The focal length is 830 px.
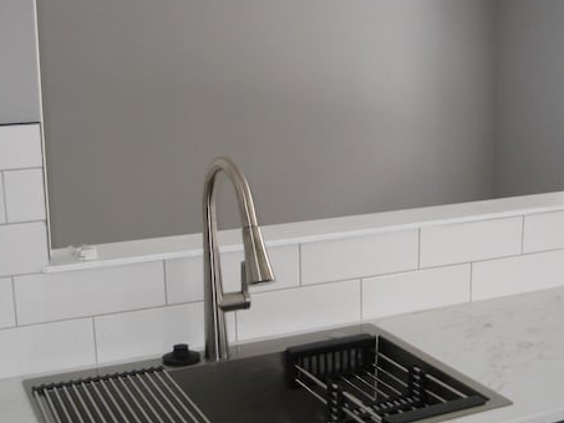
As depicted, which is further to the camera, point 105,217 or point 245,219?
point 105,217

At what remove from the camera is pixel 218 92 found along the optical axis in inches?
203

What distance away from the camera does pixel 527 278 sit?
7.05 ft

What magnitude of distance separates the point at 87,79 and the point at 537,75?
309 centimetres

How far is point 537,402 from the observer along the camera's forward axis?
1509 millimetres

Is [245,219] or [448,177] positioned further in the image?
[448,177]

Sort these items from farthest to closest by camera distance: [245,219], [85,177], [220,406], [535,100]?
[535,100] → [85,177] → [220,406] → [245,219]

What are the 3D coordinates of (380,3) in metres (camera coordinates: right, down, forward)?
(0.66, -1.40, 5.62)

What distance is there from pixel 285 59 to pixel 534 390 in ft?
13.2

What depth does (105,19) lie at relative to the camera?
479 centimetres

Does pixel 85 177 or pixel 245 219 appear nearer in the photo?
pixel 245 219

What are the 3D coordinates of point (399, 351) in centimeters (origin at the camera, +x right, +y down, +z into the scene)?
(25, 30, 179)

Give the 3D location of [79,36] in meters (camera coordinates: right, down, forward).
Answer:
(-1.15, -0.99, 4.75)

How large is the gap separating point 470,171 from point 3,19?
5033mm

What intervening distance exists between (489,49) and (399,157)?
1.12m

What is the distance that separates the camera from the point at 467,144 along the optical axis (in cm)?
614

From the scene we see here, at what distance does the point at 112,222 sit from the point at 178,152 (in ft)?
1.90

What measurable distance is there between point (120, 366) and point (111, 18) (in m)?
3.46

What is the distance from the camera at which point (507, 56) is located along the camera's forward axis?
608 centimetres

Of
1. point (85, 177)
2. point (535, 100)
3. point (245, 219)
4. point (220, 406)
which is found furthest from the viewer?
point (535, 100)

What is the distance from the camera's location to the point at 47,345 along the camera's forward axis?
5.50 feet

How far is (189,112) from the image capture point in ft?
16.7

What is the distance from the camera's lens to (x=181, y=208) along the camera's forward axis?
513 centimetres
